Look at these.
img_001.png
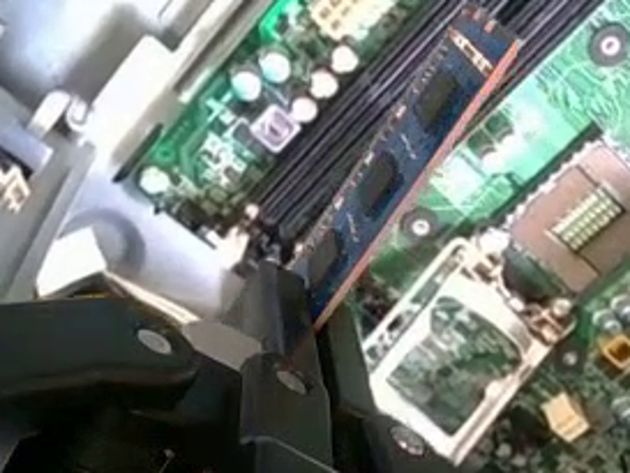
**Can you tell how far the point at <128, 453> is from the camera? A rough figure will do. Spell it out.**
eleven centimetres

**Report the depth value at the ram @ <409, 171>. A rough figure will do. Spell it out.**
fifteen centimetres

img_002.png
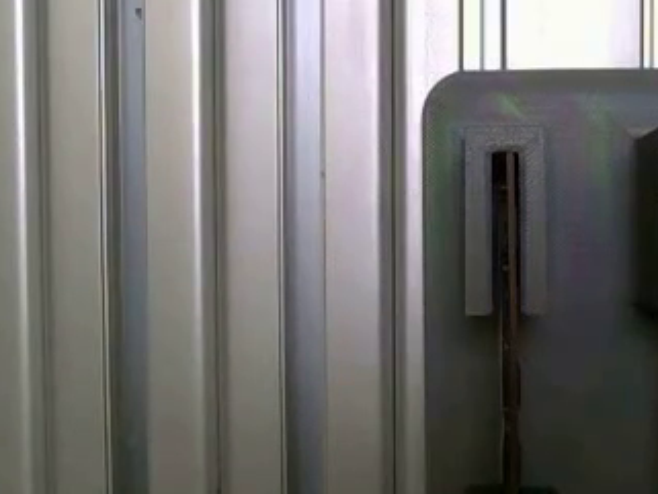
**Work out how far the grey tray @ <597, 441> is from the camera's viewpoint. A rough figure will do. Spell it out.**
sixteen centimetres

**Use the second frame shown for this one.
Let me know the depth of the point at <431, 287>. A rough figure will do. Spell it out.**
seventeen centimetres

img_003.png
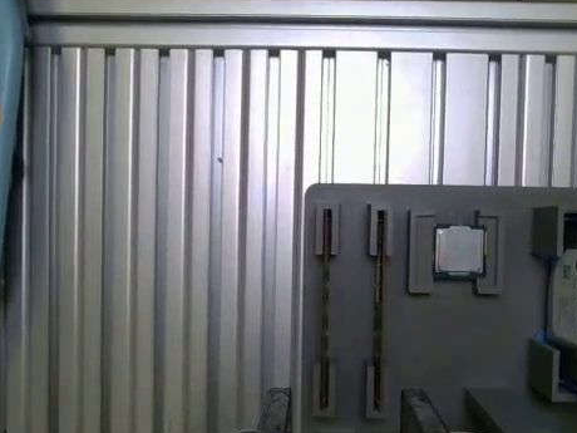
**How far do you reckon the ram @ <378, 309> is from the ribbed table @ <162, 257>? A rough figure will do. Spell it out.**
sixteen centimetres

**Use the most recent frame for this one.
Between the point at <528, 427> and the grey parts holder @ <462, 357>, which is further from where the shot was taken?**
the grey parts holder @ <462, 357>

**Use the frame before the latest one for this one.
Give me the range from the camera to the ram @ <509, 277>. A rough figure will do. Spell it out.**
sixteen centimetres

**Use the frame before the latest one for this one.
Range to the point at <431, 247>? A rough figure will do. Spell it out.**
seventeen centimetres

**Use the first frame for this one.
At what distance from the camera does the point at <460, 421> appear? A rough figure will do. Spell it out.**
thirty-one centimetres

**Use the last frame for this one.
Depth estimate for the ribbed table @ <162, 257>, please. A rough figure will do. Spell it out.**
thirty-six centimetres

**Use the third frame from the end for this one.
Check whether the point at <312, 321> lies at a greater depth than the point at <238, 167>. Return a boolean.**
false

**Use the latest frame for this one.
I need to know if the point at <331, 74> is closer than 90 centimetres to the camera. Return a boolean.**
true

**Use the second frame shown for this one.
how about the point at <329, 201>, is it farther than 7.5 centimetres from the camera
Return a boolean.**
true

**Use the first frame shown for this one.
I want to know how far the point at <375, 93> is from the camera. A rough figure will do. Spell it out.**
twenty-seven centimetres

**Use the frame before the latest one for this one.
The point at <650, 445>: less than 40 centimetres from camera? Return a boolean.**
true

